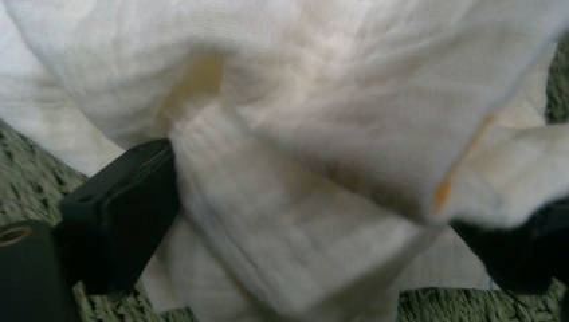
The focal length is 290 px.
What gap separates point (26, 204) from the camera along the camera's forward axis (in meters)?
0.11

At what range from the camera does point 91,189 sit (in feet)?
0.22

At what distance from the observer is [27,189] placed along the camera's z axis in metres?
0.10

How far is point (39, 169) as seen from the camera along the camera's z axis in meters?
0.10

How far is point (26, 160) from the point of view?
10.0cm

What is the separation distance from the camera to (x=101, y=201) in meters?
0.06

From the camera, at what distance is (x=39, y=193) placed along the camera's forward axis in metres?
0.10

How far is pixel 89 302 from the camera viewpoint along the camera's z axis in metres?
0.10
